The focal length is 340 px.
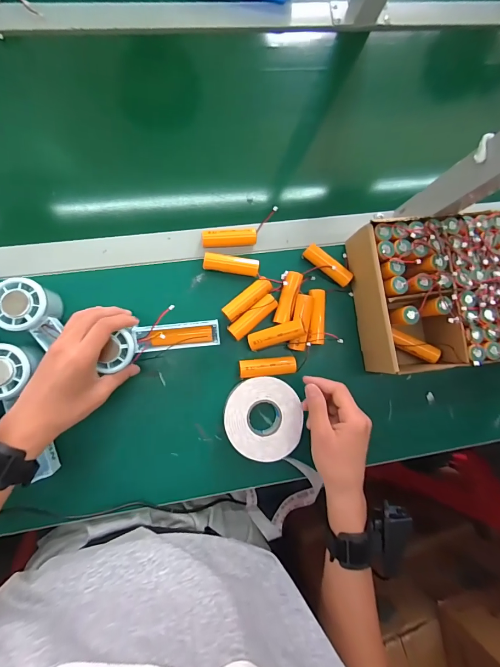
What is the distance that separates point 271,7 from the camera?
0.482 metres

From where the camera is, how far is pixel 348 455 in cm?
37.1

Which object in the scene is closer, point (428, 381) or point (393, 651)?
point (428, 381)

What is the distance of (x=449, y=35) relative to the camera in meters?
0.955

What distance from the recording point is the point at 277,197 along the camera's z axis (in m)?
1.068

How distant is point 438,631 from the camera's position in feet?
2.380

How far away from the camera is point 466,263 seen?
1.350ft

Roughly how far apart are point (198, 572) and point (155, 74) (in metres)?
1.157

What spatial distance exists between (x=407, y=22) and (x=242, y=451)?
0.695 meters

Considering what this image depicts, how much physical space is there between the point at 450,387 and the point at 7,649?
542 millimetres

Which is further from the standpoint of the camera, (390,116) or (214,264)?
(390,116)

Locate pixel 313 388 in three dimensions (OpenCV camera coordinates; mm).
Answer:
(72, 59, 401)

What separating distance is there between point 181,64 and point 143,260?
0.828 metres

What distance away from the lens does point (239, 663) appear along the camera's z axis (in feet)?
0.806

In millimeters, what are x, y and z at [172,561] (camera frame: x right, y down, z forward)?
(-73, 207, 329)

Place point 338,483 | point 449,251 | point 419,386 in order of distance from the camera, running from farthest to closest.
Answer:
point 419,386 > point 449,251 > point 338,483

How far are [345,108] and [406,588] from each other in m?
1.527

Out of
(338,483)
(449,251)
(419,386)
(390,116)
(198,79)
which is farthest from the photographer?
(390,116)

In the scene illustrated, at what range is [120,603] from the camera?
0.300m

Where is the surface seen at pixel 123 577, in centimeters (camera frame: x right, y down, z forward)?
(-11.9, 22.3, 32.9)

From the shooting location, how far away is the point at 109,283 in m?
0.428

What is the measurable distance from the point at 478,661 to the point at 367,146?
1474 millimetres
